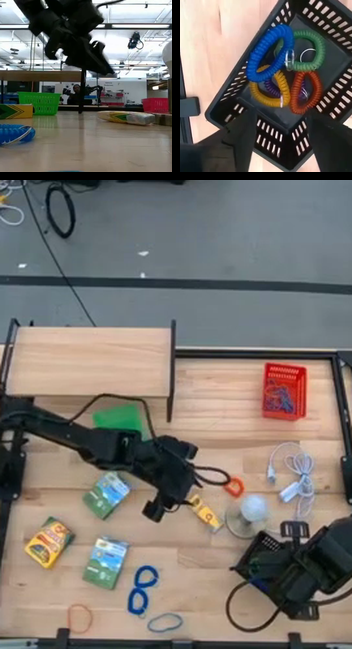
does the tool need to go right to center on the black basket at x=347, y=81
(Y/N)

Y

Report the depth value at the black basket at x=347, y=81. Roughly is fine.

17 cm from the camera.

